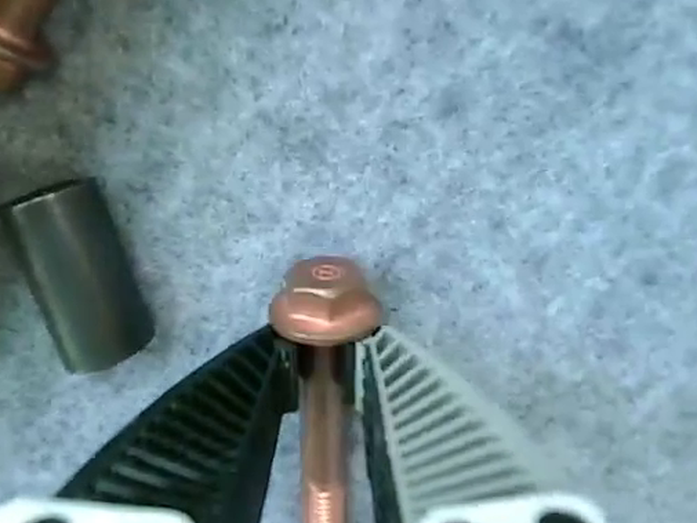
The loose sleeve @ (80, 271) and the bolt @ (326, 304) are 1.6 inches apart.
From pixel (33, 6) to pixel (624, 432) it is 5.2 inches.
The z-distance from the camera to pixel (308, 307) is 4.2 inches.
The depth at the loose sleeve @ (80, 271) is 4.1 inches.
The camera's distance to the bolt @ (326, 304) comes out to 4.2 inches.
